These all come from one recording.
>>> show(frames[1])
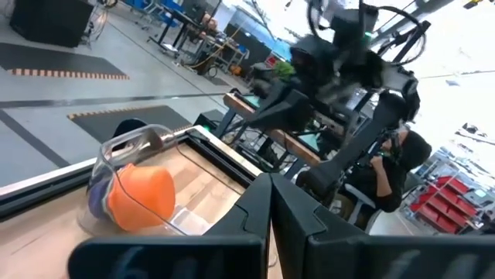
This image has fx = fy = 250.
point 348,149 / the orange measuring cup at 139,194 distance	0.50 m.
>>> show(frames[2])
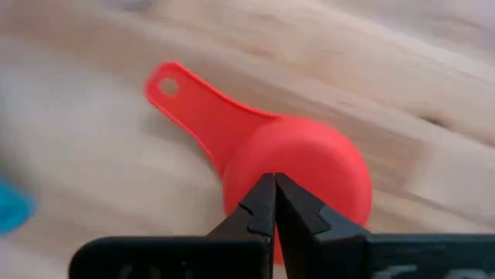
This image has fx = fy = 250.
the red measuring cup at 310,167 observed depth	0.13 m.
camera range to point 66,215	0.16 m.
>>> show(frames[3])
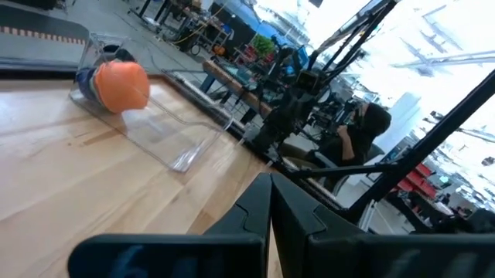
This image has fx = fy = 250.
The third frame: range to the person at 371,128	1.86 m.
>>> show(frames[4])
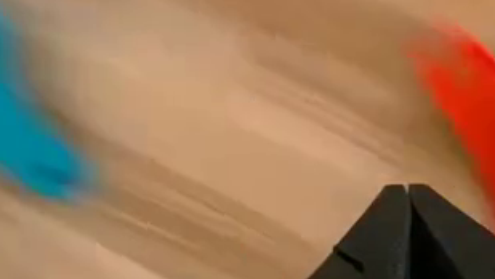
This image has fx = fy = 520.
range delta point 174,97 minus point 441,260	0.18 m.
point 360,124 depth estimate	0.22 m.
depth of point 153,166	0.26 m.
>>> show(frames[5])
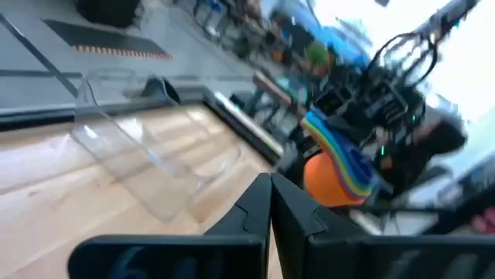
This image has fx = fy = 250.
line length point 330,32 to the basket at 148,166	5.07 m.
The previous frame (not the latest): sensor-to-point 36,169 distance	0.29 m.
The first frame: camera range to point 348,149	0.62 m.
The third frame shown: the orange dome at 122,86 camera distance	0.40 m.
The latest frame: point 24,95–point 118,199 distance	1.74 m.
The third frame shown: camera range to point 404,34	4.03 m.
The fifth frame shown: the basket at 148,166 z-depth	0.45 m.
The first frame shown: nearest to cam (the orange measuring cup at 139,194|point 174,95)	The orange measuring cup at 139,194.
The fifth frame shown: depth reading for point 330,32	4.72 m.
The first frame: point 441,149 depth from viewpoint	4.31 m.
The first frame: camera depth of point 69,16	2.71 m.
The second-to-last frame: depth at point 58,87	0.28 m.
